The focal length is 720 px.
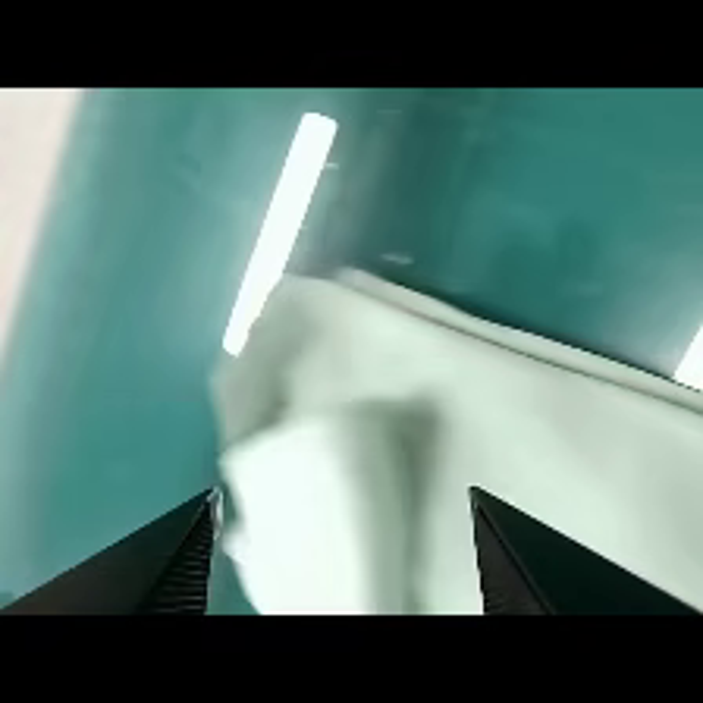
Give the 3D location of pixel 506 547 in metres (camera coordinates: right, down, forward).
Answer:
(0.038, 0.030, 0.136)

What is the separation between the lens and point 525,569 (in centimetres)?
12.5

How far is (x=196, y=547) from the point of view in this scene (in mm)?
144

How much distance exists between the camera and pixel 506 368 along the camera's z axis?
10.51 inches

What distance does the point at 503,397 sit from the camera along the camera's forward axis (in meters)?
0.268

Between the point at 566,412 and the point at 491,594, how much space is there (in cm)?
12.2

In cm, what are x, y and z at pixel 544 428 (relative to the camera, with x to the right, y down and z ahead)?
(8.6, 1.4, 25.9)

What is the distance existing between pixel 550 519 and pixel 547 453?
24 mm

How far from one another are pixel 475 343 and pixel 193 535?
16.5cm

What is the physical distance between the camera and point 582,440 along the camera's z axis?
0.822ft

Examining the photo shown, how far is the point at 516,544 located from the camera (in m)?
0.131

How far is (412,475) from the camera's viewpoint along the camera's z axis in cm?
29.2

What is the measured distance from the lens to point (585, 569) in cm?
11.8

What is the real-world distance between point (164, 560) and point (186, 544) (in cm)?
1.0

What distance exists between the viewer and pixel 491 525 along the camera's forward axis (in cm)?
14.6

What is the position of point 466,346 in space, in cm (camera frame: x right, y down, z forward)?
(6.2, -1.7, 27.7)
